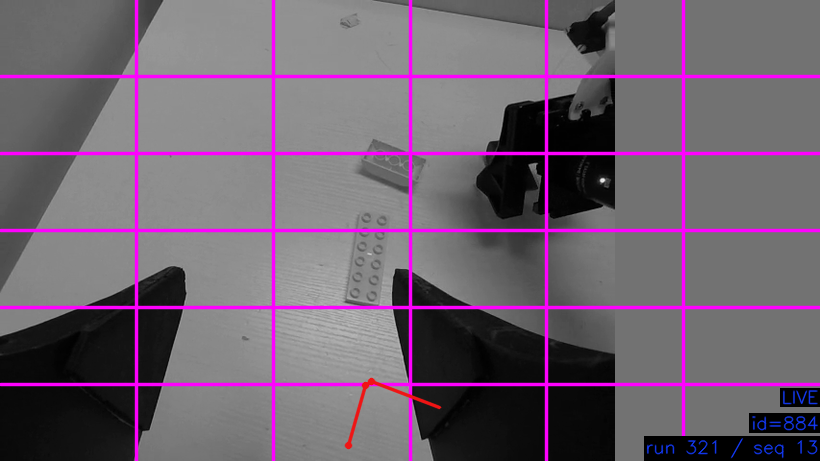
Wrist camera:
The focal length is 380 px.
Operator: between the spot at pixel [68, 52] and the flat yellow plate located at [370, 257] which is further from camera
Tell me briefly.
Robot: The spot at pixel [68, 52], I'd say.
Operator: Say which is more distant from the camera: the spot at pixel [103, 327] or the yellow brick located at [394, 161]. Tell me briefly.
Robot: That's the yellow brick located at [394, 161].
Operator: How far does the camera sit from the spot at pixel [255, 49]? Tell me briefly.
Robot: Roughly 0.50 m from the viewpoint.
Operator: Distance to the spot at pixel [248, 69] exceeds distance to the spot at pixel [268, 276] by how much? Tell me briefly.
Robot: It's 0.11 m farther away.
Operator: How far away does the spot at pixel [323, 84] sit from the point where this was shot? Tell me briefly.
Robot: It's 0.47 m away.
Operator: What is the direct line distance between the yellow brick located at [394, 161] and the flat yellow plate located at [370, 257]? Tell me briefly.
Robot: Looks like 0.11 m.
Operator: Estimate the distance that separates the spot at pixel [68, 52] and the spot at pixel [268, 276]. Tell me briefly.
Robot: They're about 0.36 m apart.
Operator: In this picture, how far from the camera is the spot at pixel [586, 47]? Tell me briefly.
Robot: Around 0.27 m.
